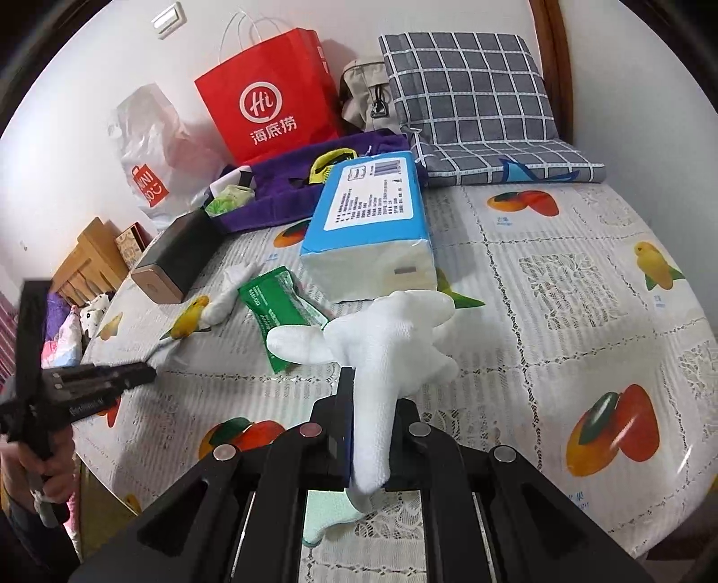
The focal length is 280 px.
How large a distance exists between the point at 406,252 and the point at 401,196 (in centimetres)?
5.2

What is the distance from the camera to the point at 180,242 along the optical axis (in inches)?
11.27

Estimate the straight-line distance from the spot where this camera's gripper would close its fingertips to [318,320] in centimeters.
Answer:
8.9

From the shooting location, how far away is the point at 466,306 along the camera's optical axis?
0.189 metres

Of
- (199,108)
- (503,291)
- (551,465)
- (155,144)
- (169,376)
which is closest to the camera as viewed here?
(551,465)

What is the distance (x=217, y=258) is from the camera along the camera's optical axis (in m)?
0.335

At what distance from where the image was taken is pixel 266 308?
229mm

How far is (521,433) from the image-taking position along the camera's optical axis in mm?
123

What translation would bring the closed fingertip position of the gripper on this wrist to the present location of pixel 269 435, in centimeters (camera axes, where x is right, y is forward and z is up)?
(-6.4, 3.3, -5.0)

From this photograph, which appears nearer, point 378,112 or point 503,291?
point 503,291

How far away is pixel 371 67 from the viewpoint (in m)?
0.341

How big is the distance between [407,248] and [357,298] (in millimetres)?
63

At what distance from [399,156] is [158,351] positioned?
1.100 ft

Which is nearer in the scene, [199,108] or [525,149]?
[525,149]

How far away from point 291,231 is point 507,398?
0.286m

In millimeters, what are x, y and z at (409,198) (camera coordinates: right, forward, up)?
(33, 192, 79)

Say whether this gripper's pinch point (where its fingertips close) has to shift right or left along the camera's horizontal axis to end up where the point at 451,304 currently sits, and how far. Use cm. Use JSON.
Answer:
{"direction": "right", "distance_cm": 4.4}

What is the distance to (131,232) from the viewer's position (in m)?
0.681

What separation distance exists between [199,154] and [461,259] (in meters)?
0.545

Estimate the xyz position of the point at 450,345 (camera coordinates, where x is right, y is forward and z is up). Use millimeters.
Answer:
(55, 172, -26)

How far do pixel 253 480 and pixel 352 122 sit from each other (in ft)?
1.750

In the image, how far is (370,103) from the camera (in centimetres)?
39.8

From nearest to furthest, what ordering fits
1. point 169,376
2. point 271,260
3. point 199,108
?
point 169,376
point 271,260
point 199,108

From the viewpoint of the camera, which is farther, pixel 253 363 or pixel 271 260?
pixel 271 260

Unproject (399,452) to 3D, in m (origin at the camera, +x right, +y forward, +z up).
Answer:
(0.010, 0.072, -0.043)

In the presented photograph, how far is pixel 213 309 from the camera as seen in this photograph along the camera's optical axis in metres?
0.244

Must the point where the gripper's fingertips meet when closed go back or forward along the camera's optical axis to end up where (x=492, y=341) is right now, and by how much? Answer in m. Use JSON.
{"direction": "forward", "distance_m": 0.036}
